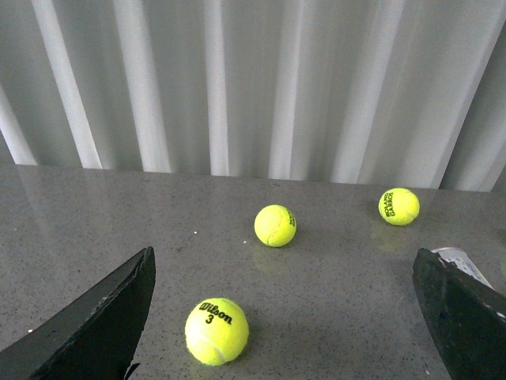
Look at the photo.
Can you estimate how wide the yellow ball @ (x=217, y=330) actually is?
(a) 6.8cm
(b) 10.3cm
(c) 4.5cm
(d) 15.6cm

a

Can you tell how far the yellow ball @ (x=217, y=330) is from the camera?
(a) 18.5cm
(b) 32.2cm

b

